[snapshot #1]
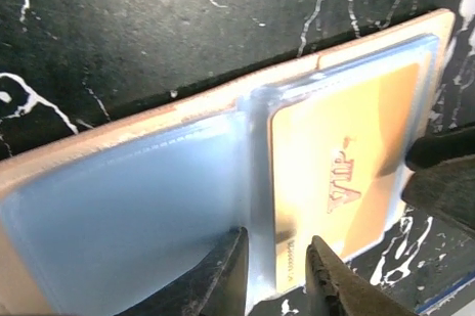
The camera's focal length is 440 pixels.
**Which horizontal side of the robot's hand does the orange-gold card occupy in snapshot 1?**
Right.

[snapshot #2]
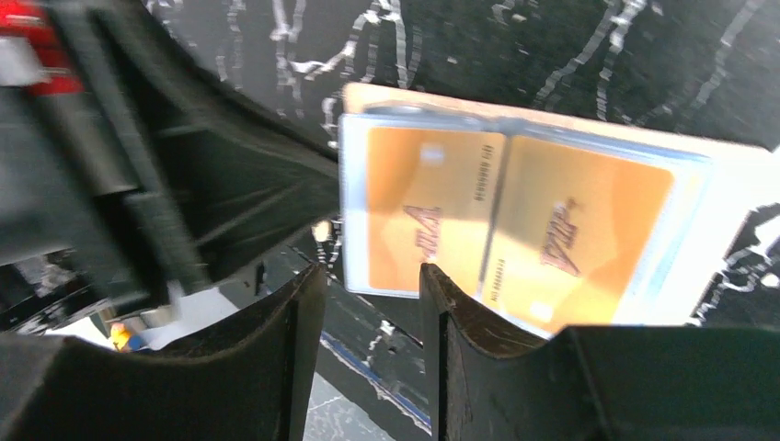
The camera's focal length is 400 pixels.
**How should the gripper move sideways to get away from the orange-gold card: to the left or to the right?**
Left.

